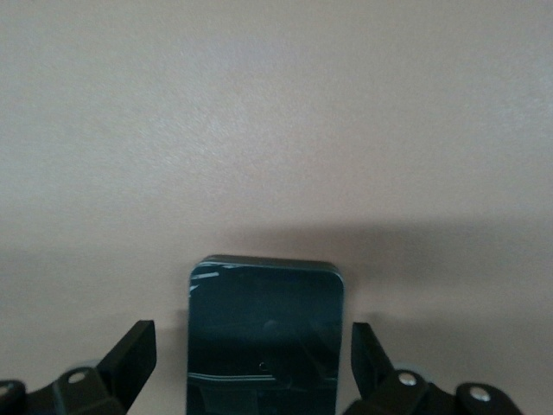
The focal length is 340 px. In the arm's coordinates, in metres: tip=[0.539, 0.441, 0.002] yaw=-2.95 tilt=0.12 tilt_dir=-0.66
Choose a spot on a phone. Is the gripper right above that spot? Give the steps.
Phone: pixel (265, 333)
Where the gripper would land: (256, 330)
Gap right in the image ~ 0.004 m
Gap up in the image ~ 0.000 m
Image right, in the arm's axes = (cos(yaw), sin(yaw)) = (cos(-2.95), sin(-2.95)) = (-0.982, -0.190)
Image up, in the arm's axes = (-sin(yaw), cos(yaw)) = (0.190, -0.982)
Move = gap right * image right + gap up * image up = 0.004 * (-0.982, -0.190) + 0.000 * (0.190, -0.982) = (-0.004, -0.001) m
Goal = tip + move = (0.539, 0.441) + (-0.004, -0.001) = (0.535, 0.440) m
Distance to move = sqrt((-0.004)**2 + (-0.001)**2) = 0.004 m
Lined up (within 0.02 m)? 0.004 < 0.02, so yes
